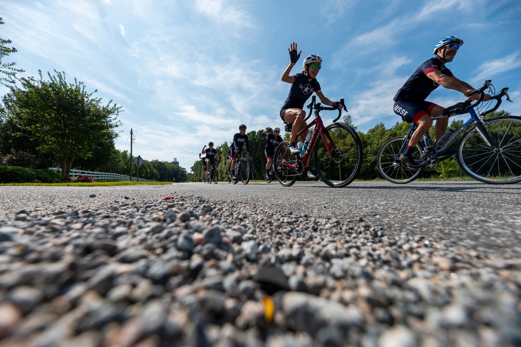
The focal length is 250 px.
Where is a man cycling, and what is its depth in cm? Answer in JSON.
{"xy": [424, 88], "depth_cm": 280.4}
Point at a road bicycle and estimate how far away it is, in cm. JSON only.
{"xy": [325, 152], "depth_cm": 320.7}
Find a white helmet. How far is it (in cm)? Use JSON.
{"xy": [448, 43], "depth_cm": 259.2}
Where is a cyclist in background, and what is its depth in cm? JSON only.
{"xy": [301, 95], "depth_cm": 324.4}
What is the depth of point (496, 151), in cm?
243.1
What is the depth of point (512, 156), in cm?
247.4
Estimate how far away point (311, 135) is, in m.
3.025
